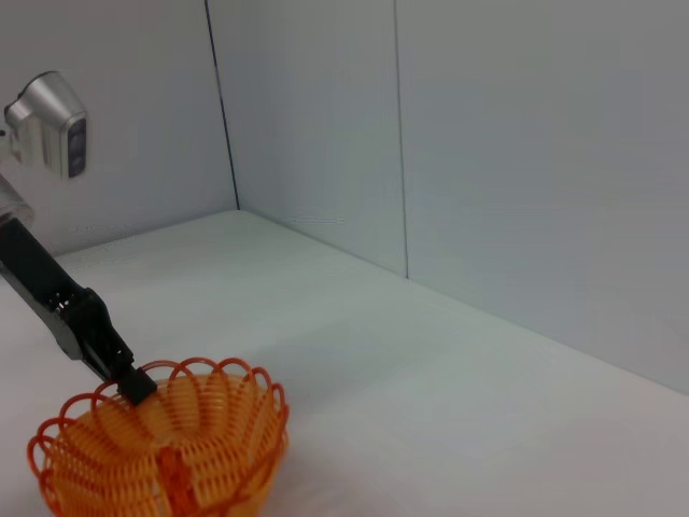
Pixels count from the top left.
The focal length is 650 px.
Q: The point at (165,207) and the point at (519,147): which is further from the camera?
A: the point at (165,207)
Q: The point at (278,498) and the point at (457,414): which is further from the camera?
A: the point at (457,414)
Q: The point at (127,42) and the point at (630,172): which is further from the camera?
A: the point at (127,42)
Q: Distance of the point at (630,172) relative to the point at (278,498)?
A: about 30.7 cm
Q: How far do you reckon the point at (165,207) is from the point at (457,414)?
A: about 61.5 cm
